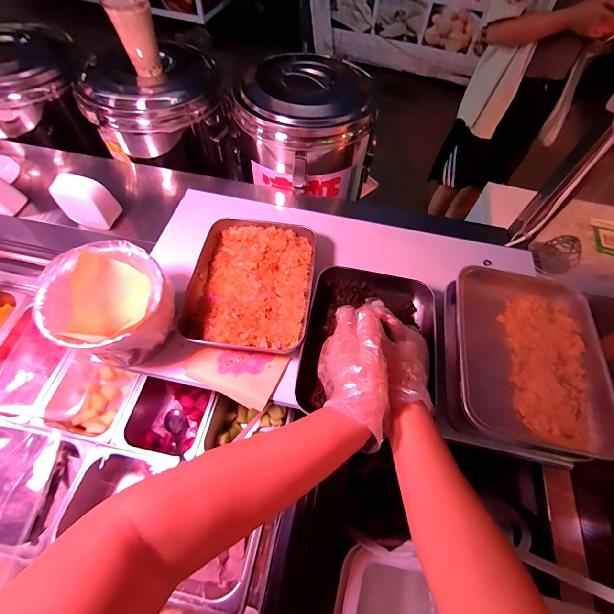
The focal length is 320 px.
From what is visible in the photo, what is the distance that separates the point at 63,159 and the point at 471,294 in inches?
42.24

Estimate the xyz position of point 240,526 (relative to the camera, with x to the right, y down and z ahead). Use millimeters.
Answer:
(-59, 197, 289)

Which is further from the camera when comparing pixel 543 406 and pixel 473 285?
pixel 473 285

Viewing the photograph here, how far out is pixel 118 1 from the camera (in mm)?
636

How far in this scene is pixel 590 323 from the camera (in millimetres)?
464

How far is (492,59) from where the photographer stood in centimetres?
116.1

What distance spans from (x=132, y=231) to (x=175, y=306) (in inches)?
11.49

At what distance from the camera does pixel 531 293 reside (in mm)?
507

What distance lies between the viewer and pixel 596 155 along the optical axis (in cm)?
48.8

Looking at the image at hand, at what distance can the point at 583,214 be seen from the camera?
124.2 cm

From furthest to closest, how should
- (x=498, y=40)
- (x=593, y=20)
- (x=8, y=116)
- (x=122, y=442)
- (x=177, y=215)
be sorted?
(x=498, y=40) > (x=593, y=20) > (x=8, y=116) > (x=177, y=215) > (x=122, y=442)

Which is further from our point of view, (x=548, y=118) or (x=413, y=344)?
(x=548, y=118)

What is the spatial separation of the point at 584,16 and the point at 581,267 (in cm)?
72.8

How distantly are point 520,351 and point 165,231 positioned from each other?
2.160 feet

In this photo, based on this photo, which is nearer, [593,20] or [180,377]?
[180,377]

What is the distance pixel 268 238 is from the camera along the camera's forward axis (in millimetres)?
601

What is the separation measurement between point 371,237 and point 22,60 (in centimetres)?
89.9

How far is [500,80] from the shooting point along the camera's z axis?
114.0 centimetres

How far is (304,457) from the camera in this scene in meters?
0.316

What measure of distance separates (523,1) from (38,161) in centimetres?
147.9

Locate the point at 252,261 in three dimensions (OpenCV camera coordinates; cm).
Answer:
(-9.8, -8.1, 57.8)

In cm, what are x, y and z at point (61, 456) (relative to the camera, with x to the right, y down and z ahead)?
(-49.7, 30.2, 65.1)

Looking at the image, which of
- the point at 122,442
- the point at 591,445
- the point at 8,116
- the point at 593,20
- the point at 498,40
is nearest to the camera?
the point at 591,445
